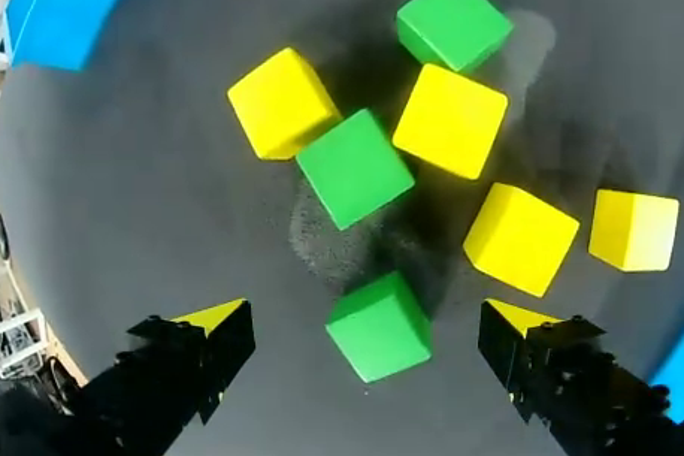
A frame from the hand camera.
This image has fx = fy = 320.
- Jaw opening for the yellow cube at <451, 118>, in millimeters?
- 28 mm.
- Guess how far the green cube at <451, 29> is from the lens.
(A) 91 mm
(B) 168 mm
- A
